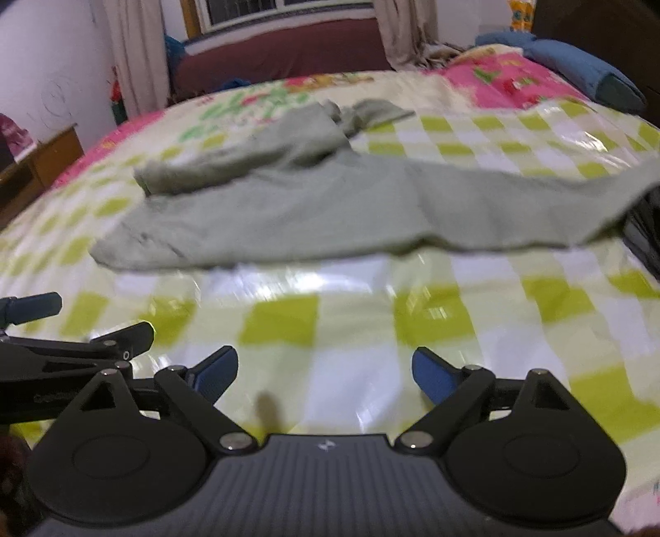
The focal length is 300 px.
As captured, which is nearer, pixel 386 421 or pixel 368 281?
pixel 386 421

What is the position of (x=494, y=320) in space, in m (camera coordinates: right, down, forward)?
(0.122, 0.029, 0.193)

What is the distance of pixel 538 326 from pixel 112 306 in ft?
1.211

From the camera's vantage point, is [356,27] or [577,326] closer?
[577,326]

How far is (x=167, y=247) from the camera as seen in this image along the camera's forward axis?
303 mm

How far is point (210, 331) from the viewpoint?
222mm

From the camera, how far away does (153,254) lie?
29.8cm

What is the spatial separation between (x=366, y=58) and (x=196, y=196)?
186.0 cm

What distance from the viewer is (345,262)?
262 millimetres

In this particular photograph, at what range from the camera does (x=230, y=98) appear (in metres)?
0.924

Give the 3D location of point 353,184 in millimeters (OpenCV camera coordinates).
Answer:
(36, -111, 351)

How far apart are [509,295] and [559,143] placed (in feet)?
1.397

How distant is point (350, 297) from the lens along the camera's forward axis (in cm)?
23.5

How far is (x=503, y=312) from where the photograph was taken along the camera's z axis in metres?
0.196

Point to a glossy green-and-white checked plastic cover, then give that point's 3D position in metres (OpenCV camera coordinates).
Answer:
[355, 322], at (0.023, 0.031, 0.216)

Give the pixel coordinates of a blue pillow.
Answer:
[586, 70]

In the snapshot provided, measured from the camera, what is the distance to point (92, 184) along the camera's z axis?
1.650 feet

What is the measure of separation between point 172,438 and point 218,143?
1.959ft

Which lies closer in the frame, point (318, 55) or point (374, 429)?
point (374, 429)

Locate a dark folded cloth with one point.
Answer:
(644, 236)
